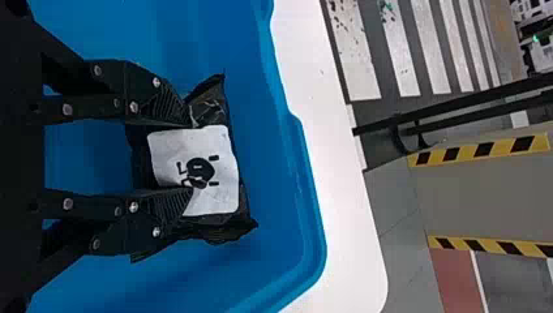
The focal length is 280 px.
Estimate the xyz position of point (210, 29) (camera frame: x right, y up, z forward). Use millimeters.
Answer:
(-58, 104, 233)

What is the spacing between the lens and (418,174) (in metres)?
2.117

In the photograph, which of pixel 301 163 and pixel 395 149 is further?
pixel 395 149

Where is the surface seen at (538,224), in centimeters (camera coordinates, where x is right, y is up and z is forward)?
(150.6, -40.7, 164.4)

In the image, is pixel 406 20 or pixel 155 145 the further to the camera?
pixel 406 20

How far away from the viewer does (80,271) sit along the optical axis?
171 millimetres

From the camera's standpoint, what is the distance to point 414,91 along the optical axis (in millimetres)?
2453

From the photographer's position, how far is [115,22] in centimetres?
21.4

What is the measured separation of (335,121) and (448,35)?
390.3 centimetres

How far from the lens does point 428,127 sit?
219.1 cm

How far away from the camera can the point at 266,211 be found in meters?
0.220

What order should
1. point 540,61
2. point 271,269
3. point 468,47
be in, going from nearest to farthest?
point 271,269 < point 468,47 < point 540,61

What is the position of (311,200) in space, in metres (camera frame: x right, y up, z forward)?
(0.022, -0.033, 0.206)

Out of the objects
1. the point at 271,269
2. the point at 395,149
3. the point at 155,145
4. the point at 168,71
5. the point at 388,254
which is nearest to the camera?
the point at 155,145

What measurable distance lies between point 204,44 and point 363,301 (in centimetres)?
34.2

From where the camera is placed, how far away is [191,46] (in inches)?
9.53

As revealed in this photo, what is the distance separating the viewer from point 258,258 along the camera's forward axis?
0.219 meters

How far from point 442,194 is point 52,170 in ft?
7.433

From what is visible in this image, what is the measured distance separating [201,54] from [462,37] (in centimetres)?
466.9

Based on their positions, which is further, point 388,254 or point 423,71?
point 423,71

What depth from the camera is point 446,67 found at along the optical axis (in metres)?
3.174

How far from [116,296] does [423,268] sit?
2293 millimetres

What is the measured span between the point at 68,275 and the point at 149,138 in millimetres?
95
